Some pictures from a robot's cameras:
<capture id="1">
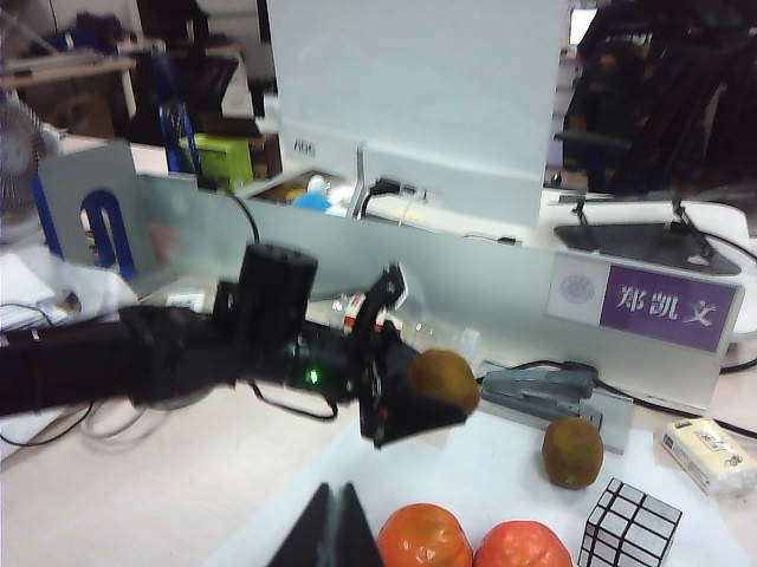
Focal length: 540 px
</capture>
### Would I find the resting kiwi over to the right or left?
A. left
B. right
B.

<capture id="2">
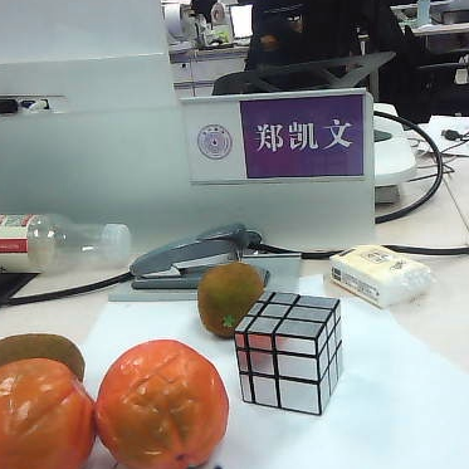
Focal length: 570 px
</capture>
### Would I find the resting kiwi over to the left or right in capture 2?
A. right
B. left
B.

